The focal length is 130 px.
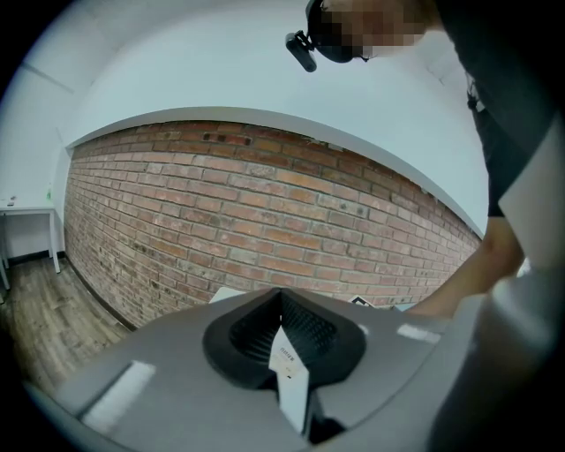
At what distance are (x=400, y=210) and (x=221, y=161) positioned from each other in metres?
0.847

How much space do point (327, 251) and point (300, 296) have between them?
0.473 m

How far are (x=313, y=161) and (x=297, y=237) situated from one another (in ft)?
1.018

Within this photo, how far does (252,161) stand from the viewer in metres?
0.487

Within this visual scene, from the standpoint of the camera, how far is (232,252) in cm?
50.7

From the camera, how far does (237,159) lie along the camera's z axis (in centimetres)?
48.4

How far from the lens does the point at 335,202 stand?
0.510 metres

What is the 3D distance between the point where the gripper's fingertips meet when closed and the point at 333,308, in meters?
0.051

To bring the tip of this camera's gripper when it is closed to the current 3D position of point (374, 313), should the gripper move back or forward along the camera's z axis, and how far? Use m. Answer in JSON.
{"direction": "back", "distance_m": 0.058}

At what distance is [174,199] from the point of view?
0.482 meters

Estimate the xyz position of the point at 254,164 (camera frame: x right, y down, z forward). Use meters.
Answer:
(-0.106, -0.234, 0.488)

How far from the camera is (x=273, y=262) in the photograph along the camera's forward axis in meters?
0.516

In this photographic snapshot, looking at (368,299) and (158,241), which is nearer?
(158,241)

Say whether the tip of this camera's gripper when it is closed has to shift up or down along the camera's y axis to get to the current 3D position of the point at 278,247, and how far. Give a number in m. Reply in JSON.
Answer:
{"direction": "down", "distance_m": 0.037}

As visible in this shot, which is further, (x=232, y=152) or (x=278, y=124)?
(x=232, y=152)

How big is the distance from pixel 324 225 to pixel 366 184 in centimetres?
26.7

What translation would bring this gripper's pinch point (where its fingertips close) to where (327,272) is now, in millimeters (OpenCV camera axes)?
(186, 149, 418)

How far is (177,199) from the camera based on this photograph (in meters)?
0.482

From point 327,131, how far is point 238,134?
0.347 meters

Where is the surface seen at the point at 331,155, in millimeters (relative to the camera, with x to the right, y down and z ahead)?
(205, -284, 496)

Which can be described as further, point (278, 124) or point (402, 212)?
point (402, 212)

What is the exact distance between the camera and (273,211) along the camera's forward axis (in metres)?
0.505

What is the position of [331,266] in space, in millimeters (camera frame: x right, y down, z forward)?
(208, 175, 526)

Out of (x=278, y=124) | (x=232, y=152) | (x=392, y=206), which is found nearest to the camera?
(x=278, y=124)

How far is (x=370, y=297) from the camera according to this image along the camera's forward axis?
0.549 m

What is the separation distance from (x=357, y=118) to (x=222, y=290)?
82.6cm

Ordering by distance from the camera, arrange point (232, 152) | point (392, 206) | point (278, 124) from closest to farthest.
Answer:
point (278, 124) < point (232, 152) < point (392, 206)
